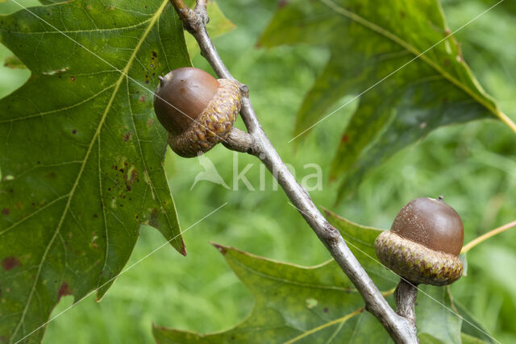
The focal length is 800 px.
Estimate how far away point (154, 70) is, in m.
0.203
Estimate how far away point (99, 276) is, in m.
0.202
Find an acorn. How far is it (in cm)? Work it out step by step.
Pixel: (196, 109)
Edge pixels: (190, 67), (201, 153)
Size in the image = sqrt((201 - 190)^2 + (153 - 67)^2) = 87 px
Actual size ≈ 2.0 cm
Depth = focal length * actual size / size in the image = 800 * 2.0 / 87 = 18.4 cm
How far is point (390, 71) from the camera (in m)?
0.275
